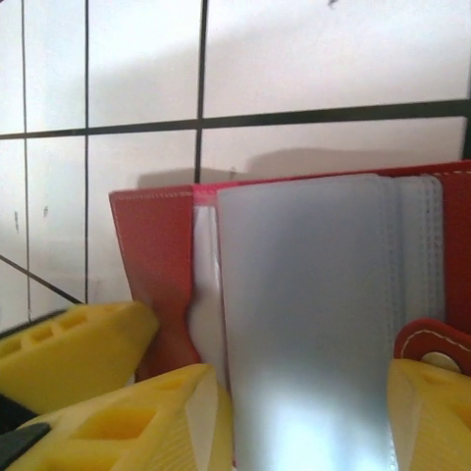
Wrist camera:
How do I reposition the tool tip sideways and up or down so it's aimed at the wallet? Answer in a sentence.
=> In the wrist camera view, aligning the jaws with the wallet takes a move of 6.1cm left and 0.8cm up.
